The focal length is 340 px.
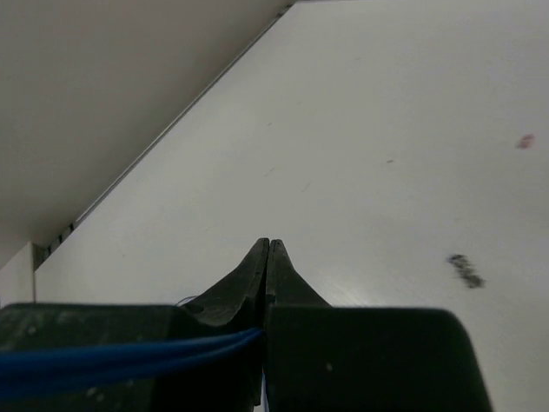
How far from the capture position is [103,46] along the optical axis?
60.1cm

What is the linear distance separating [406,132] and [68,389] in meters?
0.35

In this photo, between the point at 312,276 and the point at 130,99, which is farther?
the point at 130,99

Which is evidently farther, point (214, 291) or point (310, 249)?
point (310, 249)

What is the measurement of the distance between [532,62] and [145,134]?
2.088 feet

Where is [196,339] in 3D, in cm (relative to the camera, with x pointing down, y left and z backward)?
(1.6, 0.9, -4.0)

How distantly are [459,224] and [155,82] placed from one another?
61.4 cm

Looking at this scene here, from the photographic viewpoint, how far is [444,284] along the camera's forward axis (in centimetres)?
23.5

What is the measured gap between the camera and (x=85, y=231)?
583mm

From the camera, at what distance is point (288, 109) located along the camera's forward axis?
46.3 cm

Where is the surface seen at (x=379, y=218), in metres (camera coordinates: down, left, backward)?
(0.011, -0.091, -0.293)

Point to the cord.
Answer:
(128, 354)

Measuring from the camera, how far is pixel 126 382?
3.0 centimetres

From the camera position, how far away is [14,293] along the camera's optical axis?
575mm

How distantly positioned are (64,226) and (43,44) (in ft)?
1.09

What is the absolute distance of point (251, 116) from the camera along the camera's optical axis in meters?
0.50

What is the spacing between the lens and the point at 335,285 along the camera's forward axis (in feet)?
0.92

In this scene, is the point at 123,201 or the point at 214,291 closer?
the point at 214,291
